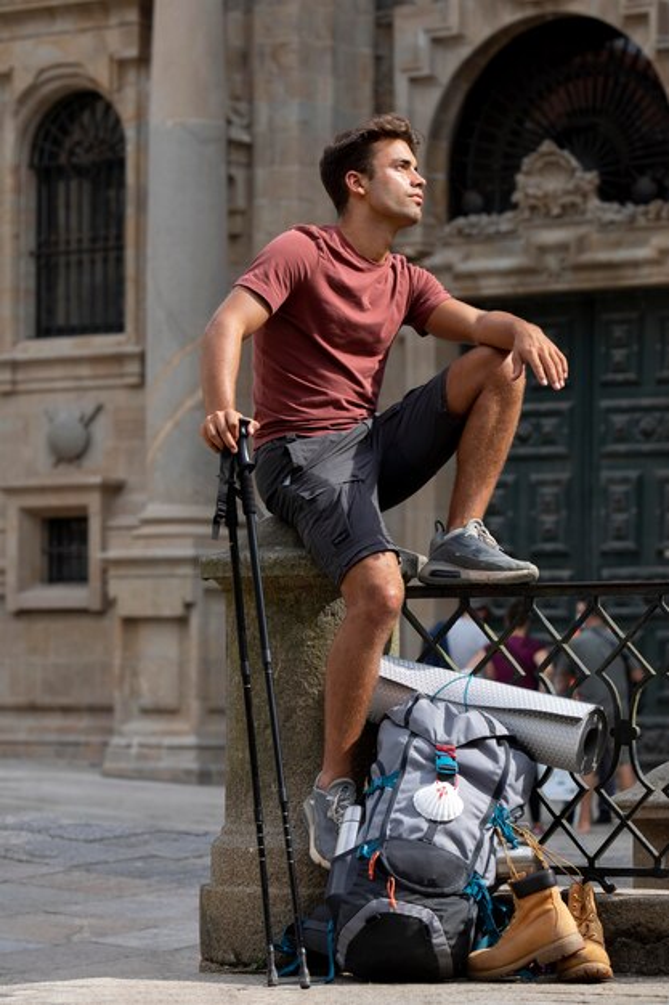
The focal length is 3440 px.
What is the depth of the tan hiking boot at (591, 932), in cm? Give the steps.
Endpoints: (587, 882), (584, 982)
Actual size ≈ 27.6 cm
Apparent size = √((587 − 584)² + (982 − 882)²) = 100 px
Depth = focal length × actual size ÷ apparent size = 3440 × 27.6 ÷ 100 = 949.4 cm
